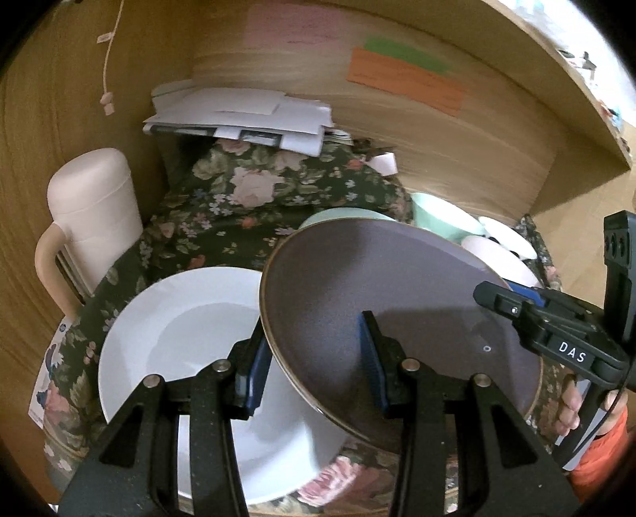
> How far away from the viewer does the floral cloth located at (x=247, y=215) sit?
About 11.9 in.
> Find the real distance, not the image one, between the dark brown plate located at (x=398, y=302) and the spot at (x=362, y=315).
1.8 in or so.
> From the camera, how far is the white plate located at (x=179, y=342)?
Looks like 6.6 in.
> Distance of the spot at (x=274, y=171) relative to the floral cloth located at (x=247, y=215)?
2.8 in
